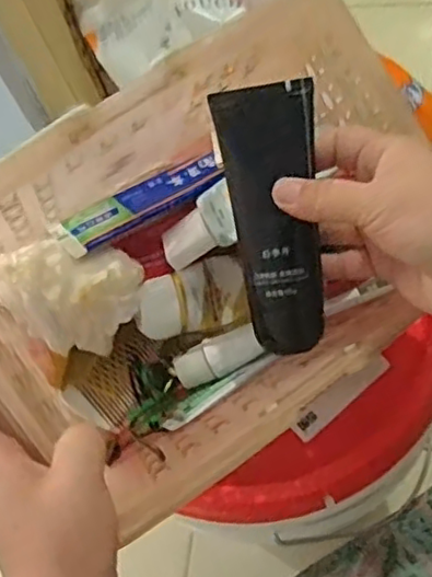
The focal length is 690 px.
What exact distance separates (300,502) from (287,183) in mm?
206

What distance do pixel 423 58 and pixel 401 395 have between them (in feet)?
3.209

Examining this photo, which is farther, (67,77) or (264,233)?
(67,77)

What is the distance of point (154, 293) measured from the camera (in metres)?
0.420

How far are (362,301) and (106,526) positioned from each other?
205 millimetres

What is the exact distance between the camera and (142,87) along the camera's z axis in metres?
0.343

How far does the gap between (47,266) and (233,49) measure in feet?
0.515

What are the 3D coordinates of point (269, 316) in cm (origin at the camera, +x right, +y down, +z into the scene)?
(2.9, 1.6, 36.8)

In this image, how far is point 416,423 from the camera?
1.437 ft

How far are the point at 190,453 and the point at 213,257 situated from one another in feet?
0.455

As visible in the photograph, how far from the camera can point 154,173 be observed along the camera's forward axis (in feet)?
1.553

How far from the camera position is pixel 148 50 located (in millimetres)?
841

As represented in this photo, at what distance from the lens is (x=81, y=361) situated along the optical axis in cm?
43.2

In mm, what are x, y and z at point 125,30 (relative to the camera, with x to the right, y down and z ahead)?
(-106, -302, 845)

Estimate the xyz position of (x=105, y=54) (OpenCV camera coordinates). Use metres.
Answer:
(-0.131, -0.277, 0.853)

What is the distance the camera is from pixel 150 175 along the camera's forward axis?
1.549 ft

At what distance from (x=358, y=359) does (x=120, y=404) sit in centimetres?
16.4

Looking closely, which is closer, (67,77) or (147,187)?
(147,187)

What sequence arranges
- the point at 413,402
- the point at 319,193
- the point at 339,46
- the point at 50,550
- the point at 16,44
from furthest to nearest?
the point at 16,44 → the point at 413,402 → the point at 339,46 → the point at 319,193 → the point at 50,550

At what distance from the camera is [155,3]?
0.828m

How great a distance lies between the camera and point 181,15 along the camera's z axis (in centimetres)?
80.4

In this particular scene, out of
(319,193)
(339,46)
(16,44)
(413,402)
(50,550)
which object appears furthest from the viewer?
(16,44)
